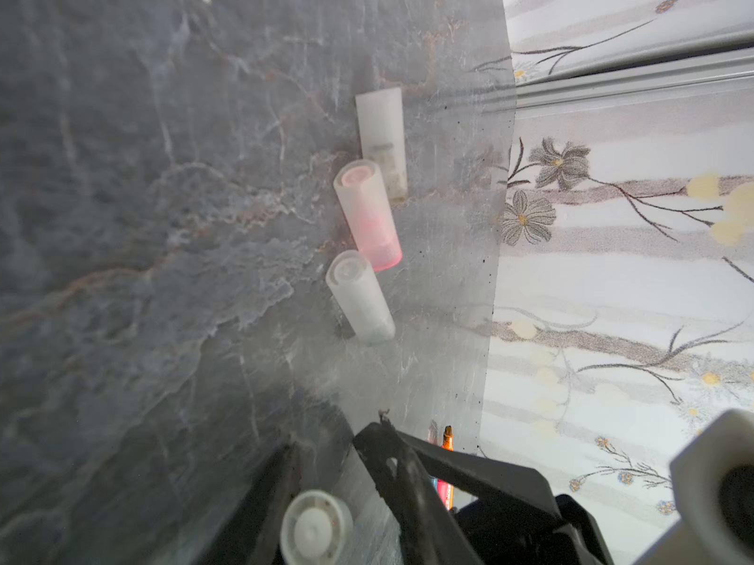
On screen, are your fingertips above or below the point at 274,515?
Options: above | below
above
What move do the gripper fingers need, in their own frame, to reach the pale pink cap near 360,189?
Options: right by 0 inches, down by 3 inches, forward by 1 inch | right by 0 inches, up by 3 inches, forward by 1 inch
right by 0 inches, up by 3 inches, forward by 1 inch
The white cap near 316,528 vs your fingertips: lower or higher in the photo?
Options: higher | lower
lower
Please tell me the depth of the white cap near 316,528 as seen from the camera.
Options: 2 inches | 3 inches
3 inches
